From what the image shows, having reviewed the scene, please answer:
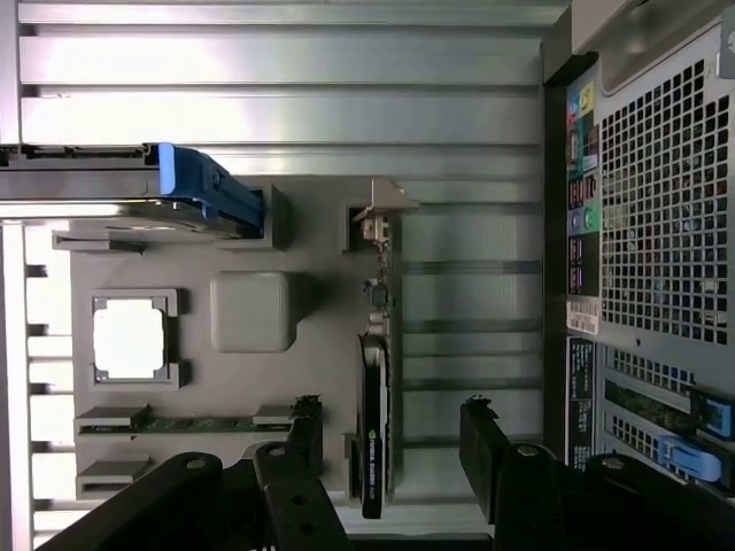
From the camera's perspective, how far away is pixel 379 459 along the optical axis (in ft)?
0.75

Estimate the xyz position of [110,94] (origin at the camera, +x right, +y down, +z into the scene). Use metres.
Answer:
(-0.172, -0.126, 0.301)

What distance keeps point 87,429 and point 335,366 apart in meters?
0.16

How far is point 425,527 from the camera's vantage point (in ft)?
1.02

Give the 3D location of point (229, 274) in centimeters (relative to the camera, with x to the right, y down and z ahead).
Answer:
(-4.8, -0.2, 16.0)

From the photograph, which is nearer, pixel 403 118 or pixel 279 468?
pixel 279 468

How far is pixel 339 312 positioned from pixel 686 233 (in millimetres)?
194

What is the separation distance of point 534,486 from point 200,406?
0.851 feet

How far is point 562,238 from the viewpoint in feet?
0.95

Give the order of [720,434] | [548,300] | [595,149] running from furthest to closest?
1. [548,300]
2. [595,149]
3. [720,434]

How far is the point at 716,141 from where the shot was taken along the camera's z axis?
16.8cm

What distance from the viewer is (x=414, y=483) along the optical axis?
12.20 inches

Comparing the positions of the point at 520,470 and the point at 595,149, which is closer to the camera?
the point at 520,470

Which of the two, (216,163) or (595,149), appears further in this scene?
(595,149)

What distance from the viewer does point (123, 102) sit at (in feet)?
0.99

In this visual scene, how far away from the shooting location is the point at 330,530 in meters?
0.07

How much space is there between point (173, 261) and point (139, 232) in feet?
0.26

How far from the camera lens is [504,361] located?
1.008 feet

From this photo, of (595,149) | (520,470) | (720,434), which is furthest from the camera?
(595,149)

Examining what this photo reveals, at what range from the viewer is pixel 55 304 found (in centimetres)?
30.4

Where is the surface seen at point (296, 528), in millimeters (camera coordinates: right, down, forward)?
(-11, 41, 74)

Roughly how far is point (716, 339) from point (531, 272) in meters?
0.14

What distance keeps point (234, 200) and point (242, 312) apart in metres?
0.07
